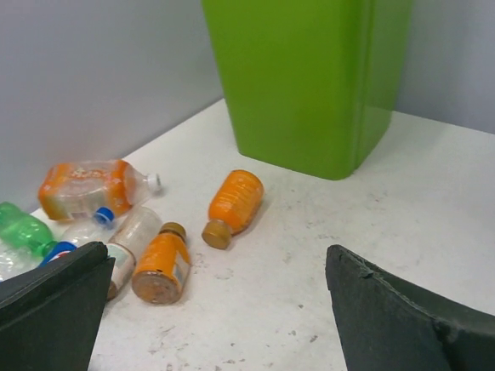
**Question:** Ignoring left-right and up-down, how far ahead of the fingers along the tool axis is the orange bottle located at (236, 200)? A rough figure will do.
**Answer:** 26 cm.

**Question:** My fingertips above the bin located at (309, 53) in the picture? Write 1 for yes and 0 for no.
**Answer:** 0.

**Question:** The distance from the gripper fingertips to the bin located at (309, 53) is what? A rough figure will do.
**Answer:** 41 cm.

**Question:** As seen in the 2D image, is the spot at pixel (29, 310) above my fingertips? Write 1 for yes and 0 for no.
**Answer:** 0.

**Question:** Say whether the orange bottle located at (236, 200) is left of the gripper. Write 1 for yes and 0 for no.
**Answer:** 0

